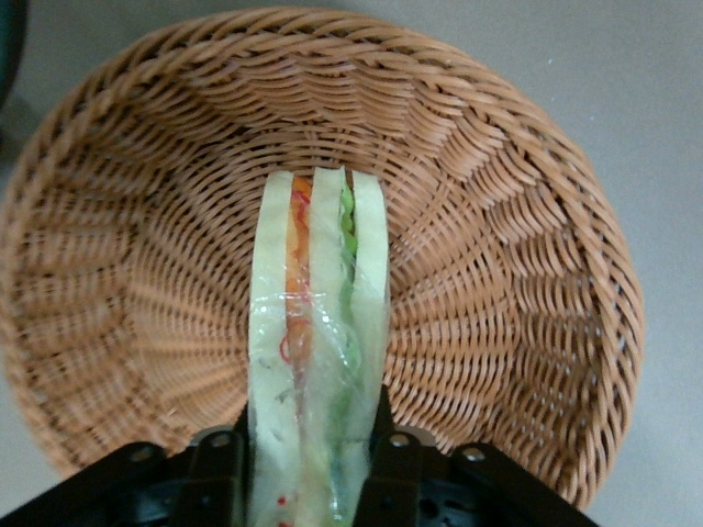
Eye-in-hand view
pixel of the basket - 517,221
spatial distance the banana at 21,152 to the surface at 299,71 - No banana in view
